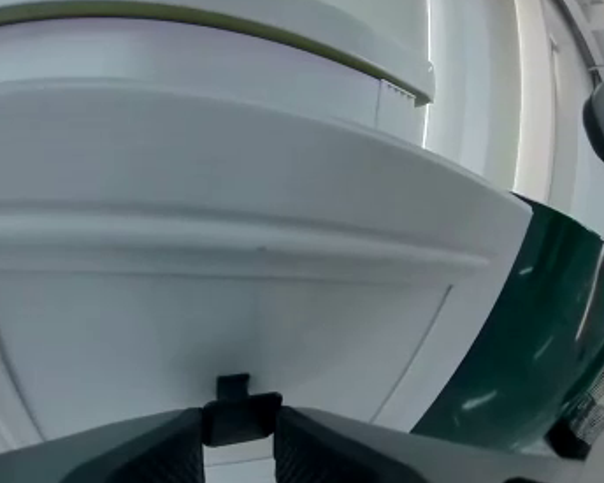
What's the camera's distance to the spot at pixel (x=287, y=41)?
Answer: 200 millimeters
How far does the spot at pixel (x=150, y=55) lie from the point of view of this shot?
Answer: 158 millimeters
What is the depth value of the spot at pixel (x=258, y=46)?
Answer: 192 millimeters
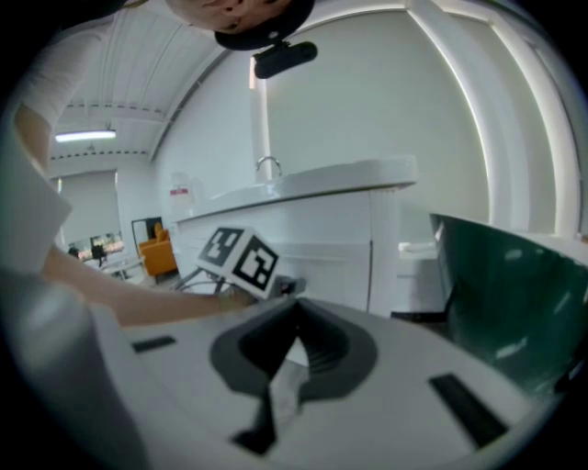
What's the camera's distance to the spot at pixel (x=256, y=287)?
Answer: 145 millimeters
How far does the spot at pixel (x=335, y=241) lie from the point of view of this shot?
Answer: 265 millimeters
What is the depth value of the spot at pixel (x=300, y=209)?
Answer: 286 millimeters
